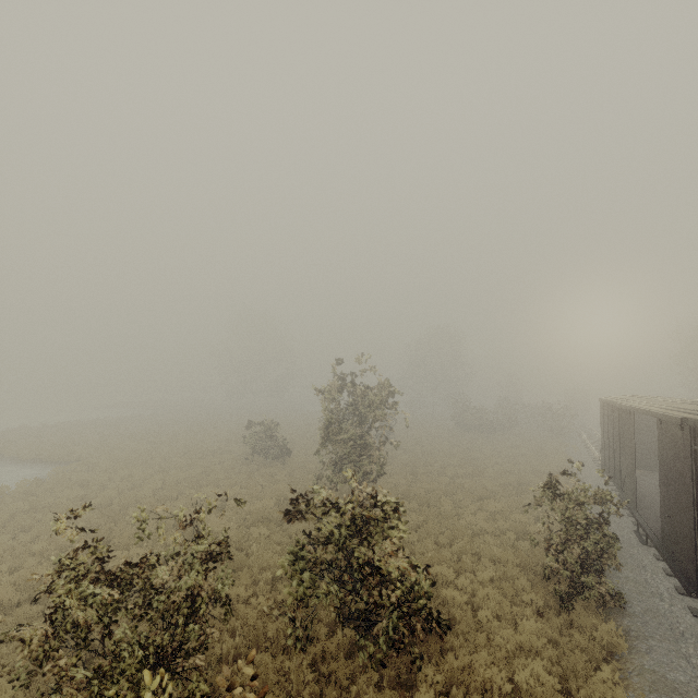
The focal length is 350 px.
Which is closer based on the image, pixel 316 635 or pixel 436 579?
pixel 316 635

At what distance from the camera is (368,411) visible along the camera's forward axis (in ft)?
52.4

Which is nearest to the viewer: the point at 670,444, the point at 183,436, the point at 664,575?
the point at 670,444

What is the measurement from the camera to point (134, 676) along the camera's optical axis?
191 inches

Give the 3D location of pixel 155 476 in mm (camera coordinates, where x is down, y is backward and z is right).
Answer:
(6650, -18266, -10132)

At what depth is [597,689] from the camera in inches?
257

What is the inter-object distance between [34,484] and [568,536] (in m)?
21.7

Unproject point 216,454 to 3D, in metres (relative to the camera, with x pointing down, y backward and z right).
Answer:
(7.13, -23.64, -8.98)

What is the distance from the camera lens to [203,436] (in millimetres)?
29453

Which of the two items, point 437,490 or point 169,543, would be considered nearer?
point 169,543

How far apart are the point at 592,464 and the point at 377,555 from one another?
2437 centimetres

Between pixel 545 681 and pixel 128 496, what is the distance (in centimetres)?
1574

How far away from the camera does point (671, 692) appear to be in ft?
21.0

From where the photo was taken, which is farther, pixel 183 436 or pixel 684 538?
pixel 183 436

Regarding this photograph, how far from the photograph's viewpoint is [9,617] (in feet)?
24.9

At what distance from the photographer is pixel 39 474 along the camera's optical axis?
20031mm

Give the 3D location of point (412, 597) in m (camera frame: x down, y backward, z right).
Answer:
(4.94, -6.95, 1.27)

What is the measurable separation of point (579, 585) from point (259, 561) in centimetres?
921

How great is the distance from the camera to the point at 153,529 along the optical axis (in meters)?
12.5

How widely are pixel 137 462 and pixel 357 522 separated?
19.5 metres

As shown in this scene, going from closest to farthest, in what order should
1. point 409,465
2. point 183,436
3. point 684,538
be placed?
point 684,538, point 409,465, point 183,436
